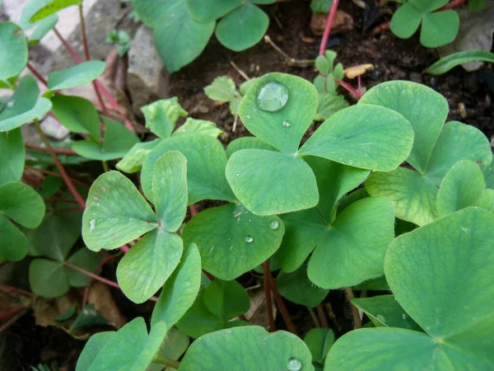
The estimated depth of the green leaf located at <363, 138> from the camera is 14.0 cm.
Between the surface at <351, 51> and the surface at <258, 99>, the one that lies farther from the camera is the surface at <351, 51>.
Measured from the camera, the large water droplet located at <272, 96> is 15.1 cm away.
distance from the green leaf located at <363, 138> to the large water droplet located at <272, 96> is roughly 2.4 cm
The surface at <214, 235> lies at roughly 14.7 cm from the camera.
